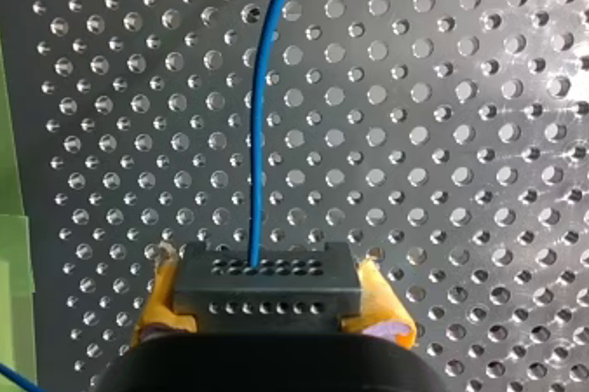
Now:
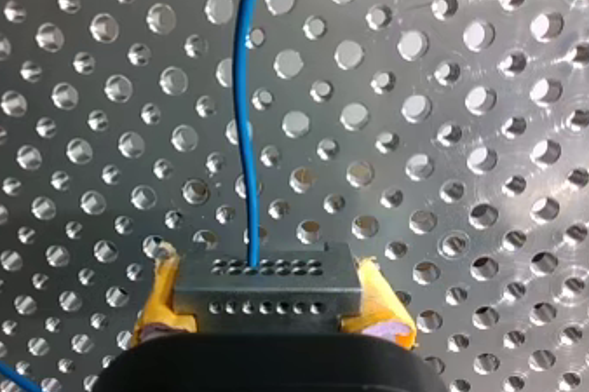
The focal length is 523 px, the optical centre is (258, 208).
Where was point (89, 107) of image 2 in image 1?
[234, 188]
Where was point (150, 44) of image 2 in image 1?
[284, 153]
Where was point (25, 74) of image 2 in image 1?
[194, 161]
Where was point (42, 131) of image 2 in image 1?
[198, 200]
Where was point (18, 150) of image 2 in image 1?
[178, 211]
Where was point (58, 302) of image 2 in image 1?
hidden
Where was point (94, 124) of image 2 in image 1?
[235, 200]
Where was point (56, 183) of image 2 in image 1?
[199, 236]
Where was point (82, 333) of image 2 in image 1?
hidden
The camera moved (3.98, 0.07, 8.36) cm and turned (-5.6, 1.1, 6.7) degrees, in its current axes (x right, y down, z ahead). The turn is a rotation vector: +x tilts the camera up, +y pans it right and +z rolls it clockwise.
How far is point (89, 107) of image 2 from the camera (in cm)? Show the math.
In image 1: (234, 188)
Lens distortion: small
With the camera's turn undone = (234, 188) rotated by (5.6, -1.1, -6.7) degrees = (219, 140)
Disparity in x = 219 − 89 = 130 px
Pixels from centre = 219 − 258 = -39 px
Depth = (focal length × move right − pixels from centre × move ahead) ÷ disparity = (523 × 3.98 − (-39) × 8.36) ÷ 130 = (2081.54 − (-326.04)) ÷ 130 = 2407.58 ÷ 130 = 18.5 cm
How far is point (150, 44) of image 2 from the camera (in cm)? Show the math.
In image 1: (284, 153)
Lens distortion: small
With the camera's turn undone = (284, 153) rotated by (5.6, -1.1, -6.7) degrees = (265, 99)
Disparity in x = 265 − 150 = 115 px
Pixels from centre = 265 − 258 = 7 px
Depth = (focal length × move right − pixels from centre × move ahead) ÷ disparity = (523 × 3.98 − 7 × 8.36) ÷ 115 = (2081.54 − 58.52) ÷ 115 = 2023.02 ÷ 115 = 17.6 cm
